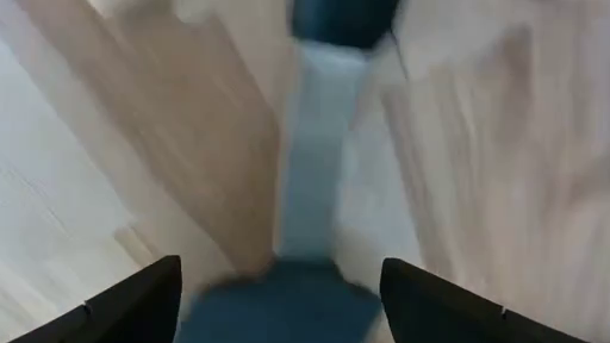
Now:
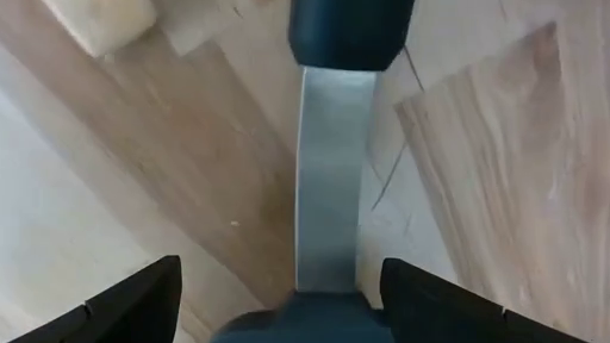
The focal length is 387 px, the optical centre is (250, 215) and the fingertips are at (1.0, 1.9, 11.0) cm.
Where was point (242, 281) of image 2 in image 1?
[220, 247]
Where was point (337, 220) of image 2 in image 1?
[319, 196]
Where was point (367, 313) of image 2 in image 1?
[342, 283]
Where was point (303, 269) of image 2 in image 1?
[284, 241]
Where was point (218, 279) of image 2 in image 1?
[200, 246]
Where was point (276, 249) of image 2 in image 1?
[256, 215]
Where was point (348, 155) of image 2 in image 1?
[333, 133]
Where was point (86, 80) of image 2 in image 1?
[88, 37]
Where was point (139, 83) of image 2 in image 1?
[140, 47]
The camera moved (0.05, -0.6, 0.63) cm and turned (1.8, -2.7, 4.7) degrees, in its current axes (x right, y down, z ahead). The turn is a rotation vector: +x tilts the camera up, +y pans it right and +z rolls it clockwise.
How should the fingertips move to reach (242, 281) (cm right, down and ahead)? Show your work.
Match in image 1: (220, 247)
Lens distortion: small
Corrected for the turn = (220, 247) rotated by (-1.8, 2.7, -4.7) degrees = (241, 261)
Disparity in y = 261 − 281 = -20 px
Pixels from centre = 261 − 215 = 46 px
Depth = (focal length × move down − pixels from centre × move ahead) / disparity = (387 × (-0.6) − 46 × 0.63) / (-20) = (-232.2 − 28.98) / (-20) = -261.18 / (-20) = 13.1 cm
Right of the camera = (x − centre x) × depth / focal length = (242 − 250) × 13.1 / 387 = -0.3 cm
Down from the camera = (y − centre y) × depth / focal length = (281 − 215) × 13.1 / 387 = 2.2 cm
From the fingertips = (right, down, depth) − fingertips = (-0.3, 2.2, 13.1) − (1.0, 1.9, 11.0) = (-1.3, 0.3, 2.1) cm
Between the fingers? no
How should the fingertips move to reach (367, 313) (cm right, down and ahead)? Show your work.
Match in image 1: (342, 283)
Lens distortion: small
Corrected for the turn = (342, 283) rotated by (-1.8, 2.7, -4.7) degrees = (368, 288)
Disparity in y = 288 − 313 = -25 px
Pixels from centre = 288 − 215 = 73 px
Depth = (focal length × move down − pixels from centre × move ahead) / disparity = (387 × (-0.6) − 73 × 0.63) / (-25) = (-232.2 − 45.99) / (-25) = -278.19 / (-25) = 11.1 cm
Right of the camera = (x − centre x) × depth / focal length = (367 − 250) × 11.1 / 387 = 3.4 cm
Down from the camera = (y − centre y) × depth / focal length = (313 − 215) × 11.1 / 387 = 2.8 cm
From the fingertips = (right, down, depth) − fingertips = (3.4, 2.8, 11.1) − (1.0, 1.9, 11.0) = (2.4, 0.9, 0.1) cm
Between the fingers? maybe
